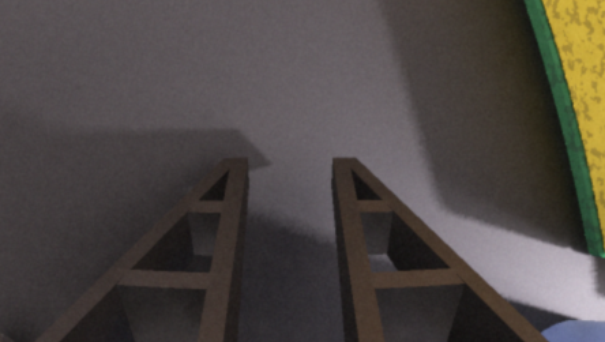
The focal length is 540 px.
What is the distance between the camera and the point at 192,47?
0.111 metres

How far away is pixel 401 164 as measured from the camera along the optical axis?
125mm

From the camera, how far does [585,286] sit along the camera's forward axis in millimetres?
144

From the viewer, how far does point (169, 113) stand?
10.9 centimetres
